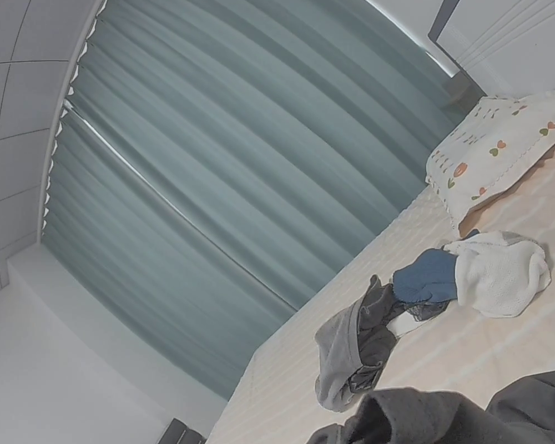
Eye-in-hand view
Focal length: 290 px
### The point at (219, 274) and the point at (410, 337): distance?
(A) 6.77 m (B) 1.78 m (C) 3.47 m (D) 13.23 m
(B)

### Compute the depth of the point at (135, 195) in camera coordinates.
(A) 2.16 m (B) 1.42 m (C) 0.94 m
(A)

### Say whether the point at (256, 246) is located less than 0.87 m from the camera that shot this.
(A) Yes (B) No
(B)

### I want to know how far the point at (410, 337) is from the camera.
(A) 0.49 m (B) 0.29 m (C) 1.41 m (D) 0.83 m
(A)

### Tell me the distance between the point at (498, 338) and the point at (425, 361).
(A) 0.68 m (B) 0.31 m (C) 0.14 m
(C)

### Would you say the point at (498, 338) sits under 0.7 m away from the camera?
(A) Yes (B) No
(A)

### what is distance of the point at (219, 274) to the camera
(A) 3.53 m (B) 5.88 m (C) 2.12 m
(C)

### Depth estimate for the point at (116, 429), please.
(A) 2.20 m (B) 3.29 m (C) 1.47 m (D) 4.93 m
(A)

